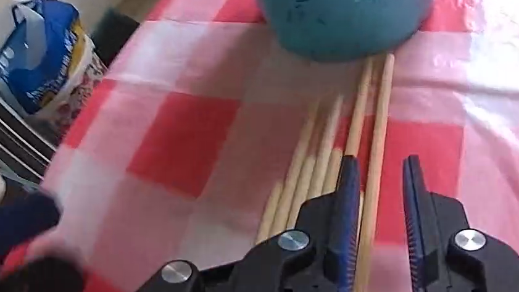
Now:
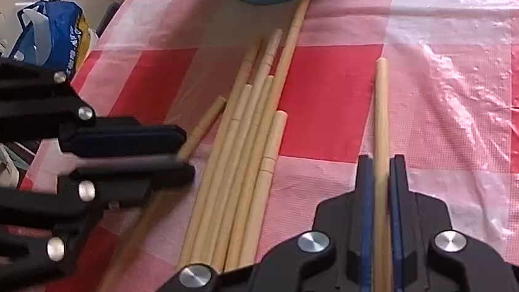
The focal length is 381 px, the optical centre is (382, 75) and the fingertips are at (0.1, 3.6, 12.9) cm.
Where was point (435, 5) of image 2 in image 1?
[513, 87]
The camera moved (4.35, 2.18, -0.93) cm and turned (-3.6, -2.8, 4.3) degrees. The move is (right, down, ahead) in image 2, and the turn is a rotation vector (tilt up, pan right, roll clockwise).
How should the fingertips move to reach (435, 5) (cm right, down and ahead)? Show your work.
In image 1: (513, 87)
Lens distortion: small
Corrected for the turn = (513, 87) rotated by (3.6, 2.8, -4.3) degrees = (534, 52)
Parallax in x = 534 - 435 = 99 px
Pixels from centre = 534 - 382 = 152 px
Depth = (focal length * move right - pixels from centre * move ahead) / parallax = (381 * 4.35 - 152 * (-0.93)) / 99 = (1657.35 - (-141.36)) / 99 = 1798.71 / 99 = 18.2 cm
Right of the camera = (x - centre x) * depth / focal length = (435 - 382) * 18.2 / 381 = 2.5 cm
Down from the camera = (y - centre y) * depth / focal length = (5 - 75) * 18.2 / 381 = -3.3 cm
Offset = (right, down, depth) - fingertips = (2.5, -3.3, 18.2) - (0.1, 3.6, 12.9) = (2.4, -6.9, 5.3) cm
Between the fingers? no
